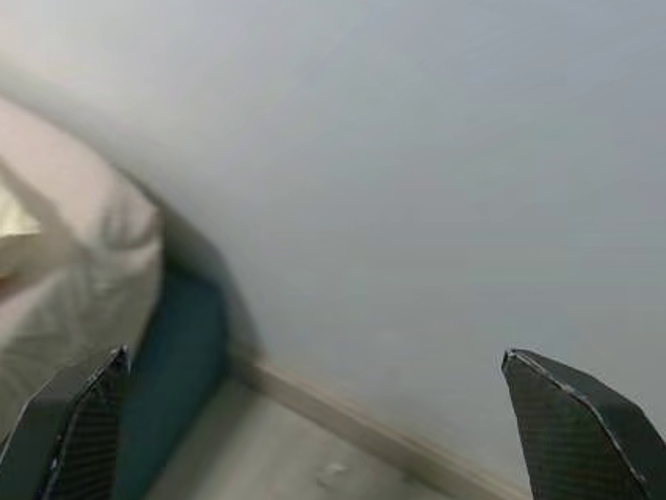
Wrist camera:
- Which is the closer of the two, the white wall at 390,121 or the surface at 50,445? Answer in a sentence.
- Of the surface at 50,445 and the white wall at 390,121, the one nearer the lens is the surface at 50,445.
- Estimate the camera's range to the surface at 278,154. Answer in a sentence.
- The surface at 278,154 is at a depth of 49.2 cm.
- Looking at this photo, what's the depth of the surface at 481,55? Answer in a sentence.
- Looking through the camera, the surface at 481,55 is about 35.9 cm away.
